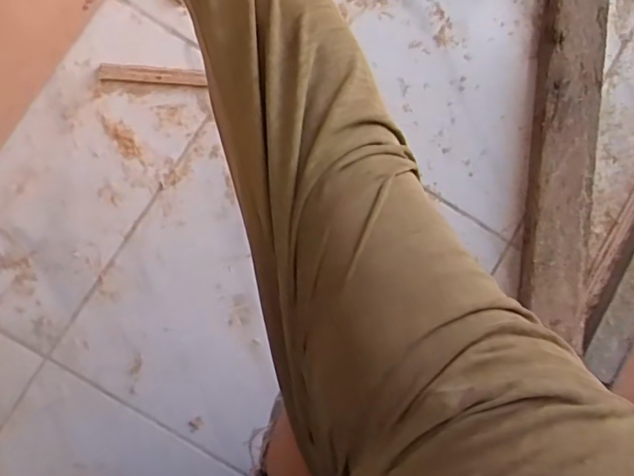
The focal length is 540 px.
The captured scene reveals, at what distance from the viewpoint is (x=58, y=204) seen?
68.6 cm

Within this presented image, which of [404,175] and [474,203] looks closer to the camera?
[404,175]

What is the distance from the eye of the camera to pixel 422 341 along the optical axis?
0.765ft

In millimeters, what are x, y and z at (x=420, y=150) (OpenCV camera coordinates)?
(136, -114, 693)

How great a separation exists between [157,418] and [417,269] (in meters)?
0.524

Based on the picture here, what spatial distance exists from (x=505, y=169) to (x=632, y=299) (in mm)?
226

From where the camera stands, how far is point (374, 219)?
0.859 feet

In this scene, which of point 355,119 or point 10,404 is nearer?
point 355,119

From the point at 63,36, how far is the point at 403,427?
628 mm

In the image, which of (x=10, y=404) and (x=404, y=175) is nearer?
(x=404, y=175)

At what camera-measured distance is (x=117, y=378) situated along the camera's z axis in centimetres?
67.5

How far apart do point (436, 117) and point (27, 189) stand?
0.507m

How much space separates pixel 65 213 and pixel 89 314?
0.404 feet

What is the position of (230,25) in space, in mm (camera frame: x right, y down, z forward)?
(-48, -121, 310)

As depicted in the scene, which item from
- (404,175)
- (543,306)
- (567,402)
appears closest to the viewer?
(567,402)

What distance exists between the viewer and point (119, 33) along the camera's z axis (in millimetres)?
688

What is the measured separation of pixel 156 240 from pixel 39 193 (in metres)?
0.149

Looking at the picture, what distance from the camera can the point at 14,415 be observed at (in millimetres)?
681

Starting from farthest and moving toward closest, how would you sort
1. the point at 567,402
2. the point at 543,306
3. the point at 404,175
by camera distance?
the point at 543,306 > the point at 404,175 > the point at 567,402

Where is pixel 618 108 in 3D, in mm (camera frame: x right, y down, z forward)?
(397, -171, 672)

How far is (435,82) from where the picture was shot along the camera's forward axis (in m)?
0.683

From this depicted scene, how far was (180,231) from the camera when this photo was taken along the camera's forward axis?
675 mm

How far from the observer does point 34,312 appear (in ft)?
2.231
